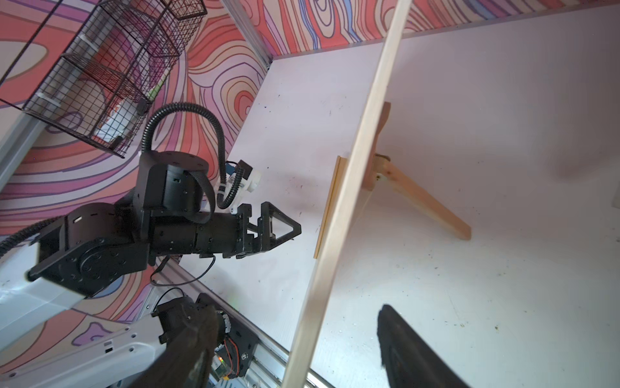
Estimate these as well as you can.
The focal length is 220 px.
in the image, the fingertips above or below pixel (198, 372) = Above.
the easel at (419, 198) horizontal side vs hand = Right.
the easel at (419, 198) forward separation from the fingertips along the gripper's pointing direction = 6.8 inches.
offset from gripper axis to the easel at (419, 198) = Right 5.7 inches / down 1.3 inches.
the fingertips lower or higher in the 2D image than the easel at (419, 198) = Lower.
